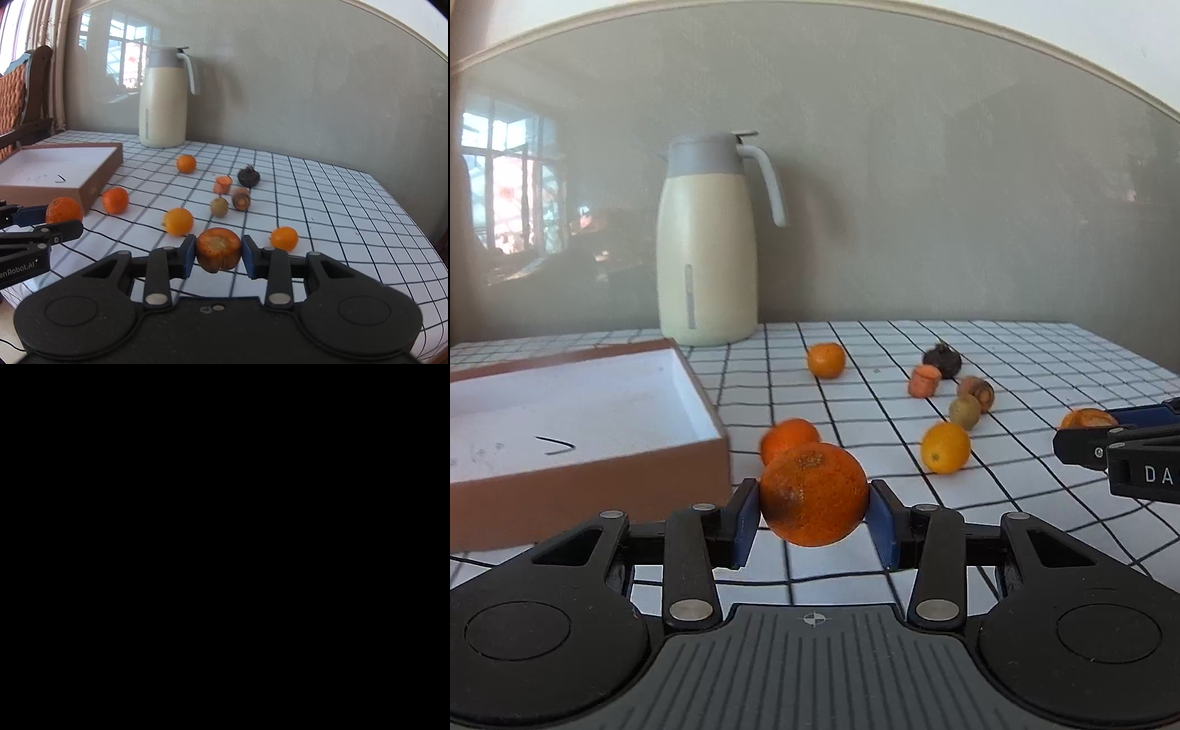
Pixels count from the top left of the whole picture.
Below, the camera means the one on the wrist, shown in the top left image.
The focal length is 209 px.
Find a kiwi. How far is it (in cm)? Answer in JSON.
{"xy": [219, 206], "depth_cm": 28.0}
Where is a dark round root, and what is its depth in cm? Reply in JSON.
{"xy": [248, 176], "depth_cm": 37.6}
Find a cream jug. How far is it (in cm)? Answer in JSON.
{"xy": [164, 103], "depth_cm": 48.1}
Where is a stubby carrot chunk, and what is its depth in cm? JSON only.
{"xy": [218, 248], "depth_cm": 11.9}
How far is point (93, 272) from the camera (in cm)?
6.9
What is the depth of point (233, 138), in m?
0.622
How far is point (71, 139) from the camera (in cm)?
57.0
